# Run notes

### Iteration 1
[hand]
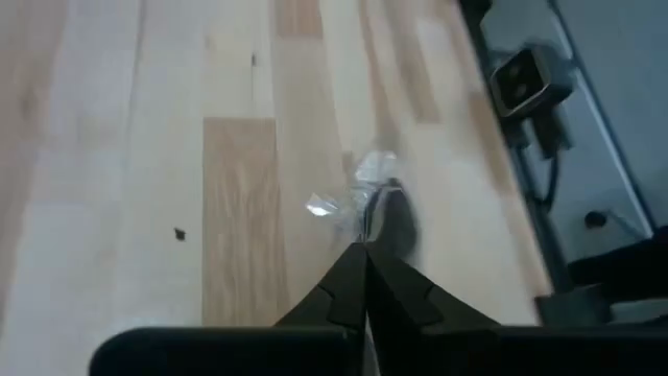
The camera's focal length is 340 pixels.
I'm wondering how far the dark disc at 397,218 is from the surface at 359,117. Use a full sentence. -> The 3D distance between the surface at 359,117 and the dark disc at 397,218 comes to 8.2 centimetres.
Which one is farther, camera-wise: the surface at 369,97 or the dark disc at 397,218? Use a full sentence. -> As for the surface at 369,97 and the dark disc at 397,218, the farther away is the surface at 369,97.

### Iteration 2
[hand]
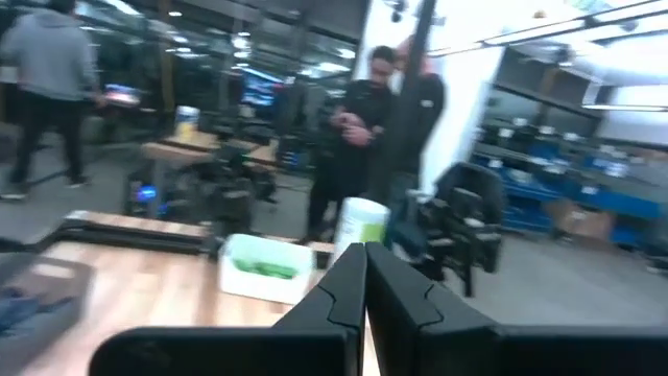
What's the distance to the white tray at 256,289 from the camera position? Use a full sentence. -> Along the camera's viewing axis, the white tray at 256,289 is 70.0 centimetres out.
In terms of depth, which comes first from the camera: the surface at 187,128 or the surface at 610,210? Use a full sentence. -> In this photo, of the surface at 187,128 and the surface at 610,210, the one closer to the camera is the surface at 187,128.
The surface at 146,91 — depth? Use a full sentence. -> Seen from the camera, the surface at 146,91 lies at a depth of 397.8 centimetres.
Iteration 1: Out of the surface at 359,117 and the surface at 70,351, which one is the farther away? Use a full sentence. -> Depth comparison of the surface at 359,117 and the surface at 70,351: the farther is the surface at 359,117.
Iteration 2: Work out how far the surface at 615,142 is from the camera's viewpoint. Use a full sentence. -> The z-distance from the camera to the surface at 615,142 is 452.5 centimetres.
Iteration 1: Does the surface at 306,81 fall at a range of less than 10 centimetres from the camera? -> No.
